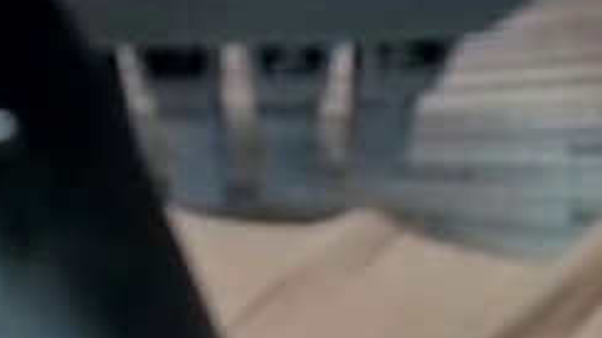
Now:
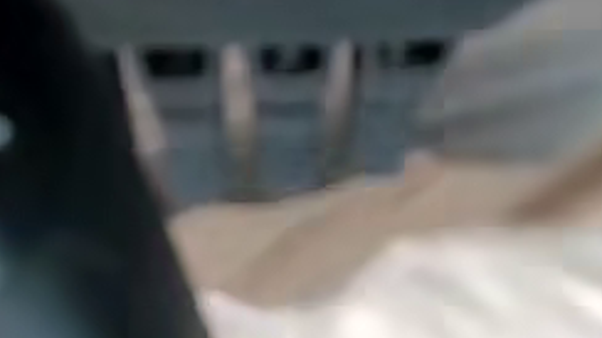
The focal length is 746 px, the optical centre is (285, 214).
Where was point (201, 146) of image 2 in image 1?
moved
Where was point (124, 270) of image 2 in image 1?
on the gripper
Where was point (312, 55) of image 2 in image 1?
on the gripper
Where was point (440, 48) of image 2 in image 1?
on the gripper
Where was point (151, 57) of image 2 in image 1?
on the gripper
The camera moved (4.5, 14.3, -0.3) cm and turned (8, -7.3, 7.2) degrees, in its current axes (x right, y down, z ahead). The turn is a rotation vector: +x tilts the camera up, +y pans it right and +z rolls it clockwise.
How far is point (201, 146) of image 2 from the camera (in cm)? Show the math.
Match in image 1: it moved, so can't triangulate
Depth by eye ≈ 12.8 cm
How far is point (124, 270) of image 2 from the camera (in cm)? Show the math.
Match in image 1: it moves with the camera, so can't triangulate
Depth by eye ≈ 6.7 cm
